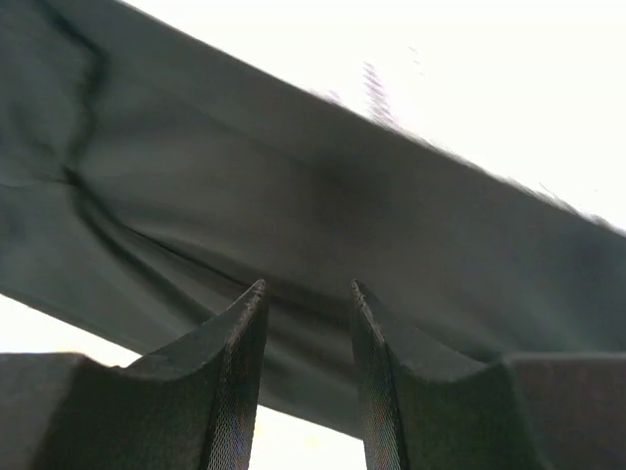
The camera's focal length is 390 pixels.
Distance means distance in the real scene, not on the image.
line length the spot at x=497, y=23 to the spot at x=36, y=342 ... 35.0 cm
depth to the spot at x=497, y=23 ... 15.0 cm
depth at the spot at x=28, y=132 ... 20.1 cm
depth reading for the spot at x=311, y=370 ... 23.9 cm
